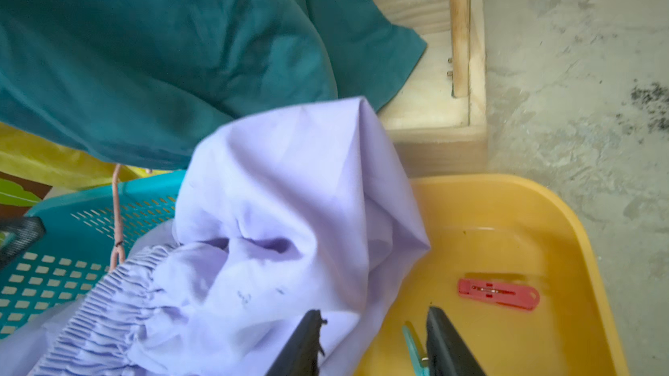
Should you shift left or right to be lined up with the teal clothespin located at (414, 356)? right
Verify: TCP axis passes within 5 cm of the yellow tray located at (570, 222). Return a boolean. false
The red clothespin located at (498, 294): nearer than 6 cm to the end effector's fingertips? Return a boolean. false
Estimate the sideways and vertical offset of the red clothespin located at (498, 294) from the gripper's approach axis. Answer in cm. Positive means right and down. 9.6, 8.4
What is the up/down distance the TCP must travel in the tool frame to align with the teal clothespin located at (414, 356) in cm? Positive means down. 12.4
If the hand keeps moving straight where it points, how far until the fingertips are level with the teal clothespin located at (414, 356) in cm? 6.4
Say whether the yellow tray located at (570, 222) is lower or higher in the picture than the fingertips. higher
